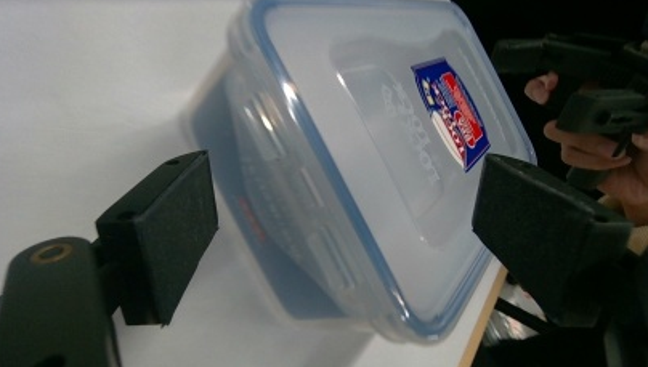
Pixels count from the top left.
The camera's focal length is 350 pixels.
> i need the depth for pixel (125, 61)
It's roughly 13.9 cm from the lens.
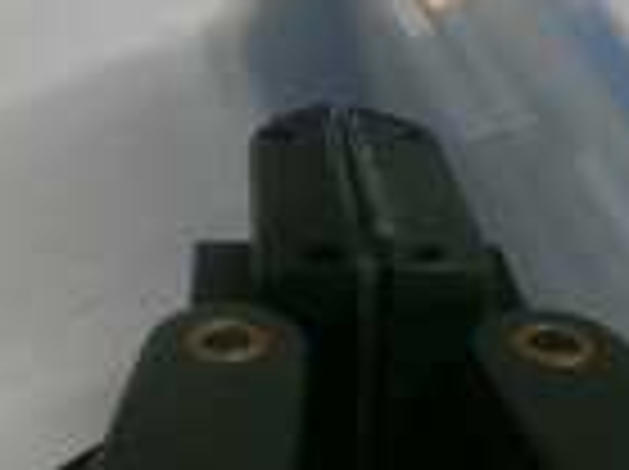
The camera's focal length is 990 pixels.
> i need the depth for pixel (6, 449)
It's roughly 12.6 cm from the lens.
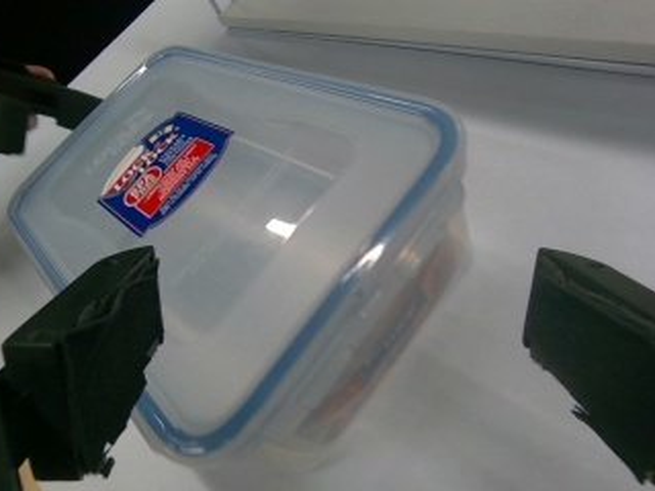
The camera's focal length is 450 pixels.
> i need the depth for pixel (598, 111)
It's roughly 19.0 cm from the lens.
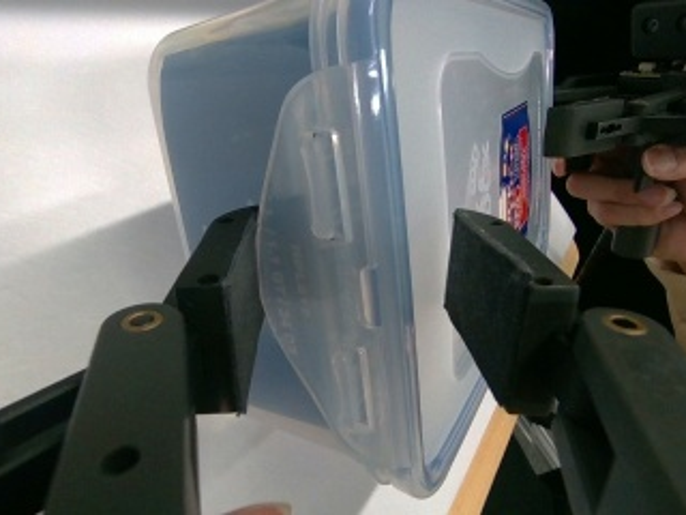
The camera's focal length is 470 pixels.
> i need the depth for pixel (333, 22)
It's roughly 9.2 cm from the lens.
